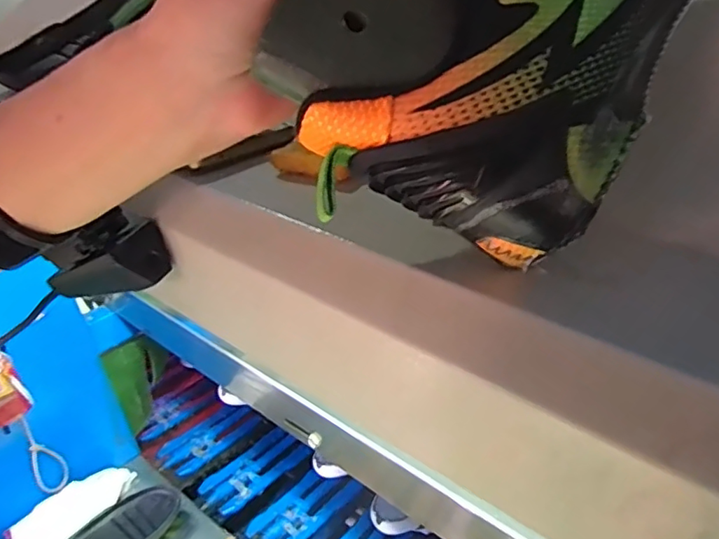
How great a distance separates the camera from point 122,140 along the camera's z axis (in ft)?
0.76

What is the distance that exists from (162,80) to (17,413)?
792mm

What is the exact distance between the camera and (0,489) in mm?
928

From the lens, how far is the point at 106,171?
249 millimetres

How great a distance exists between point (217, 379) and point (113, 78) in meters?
0.96

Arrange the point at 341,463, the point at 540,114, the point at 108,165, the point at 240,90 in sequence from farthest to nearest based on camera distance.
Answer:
the point at 341,463 → the point at 108,165 → the point at 240,90 → the point at 540,114

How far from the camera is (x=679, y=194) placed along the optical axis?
23.4 centimetres

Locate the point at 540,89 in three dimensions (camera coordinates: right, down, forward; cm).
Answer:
(5.8, -5.7, 17.5)

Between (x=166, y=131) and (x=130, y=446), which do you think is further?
(x=130, y=446)

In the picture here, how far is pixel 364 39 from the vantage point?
19.0 cm

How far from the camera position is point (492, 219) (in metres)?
0.19

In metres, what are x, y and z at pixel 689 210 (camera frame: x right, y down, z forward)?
(0.142, -0.026, 0.228)

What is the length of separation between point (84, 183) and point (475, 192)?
17.2cm

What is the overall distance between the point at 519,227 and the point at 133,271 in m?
0.21

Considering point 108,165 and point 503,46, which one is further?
point 108,165

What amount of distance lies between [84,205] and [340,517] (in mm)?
984

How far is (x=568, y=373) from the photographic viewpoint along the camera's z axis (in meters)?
0.18

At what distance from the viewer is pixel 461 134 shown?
0.579 ft

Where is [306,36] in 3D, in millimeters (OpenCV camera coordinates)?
(-16, -75, 187)

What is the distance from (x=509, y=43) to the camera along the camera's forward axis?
0.18 metres

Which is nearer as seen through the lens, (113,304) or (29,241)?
(29,241)

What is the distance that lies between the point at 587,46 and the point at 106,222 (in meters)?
0.26

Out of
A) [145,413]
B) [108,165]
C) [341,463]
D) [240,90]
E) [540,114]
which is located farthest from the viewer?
[145,413]
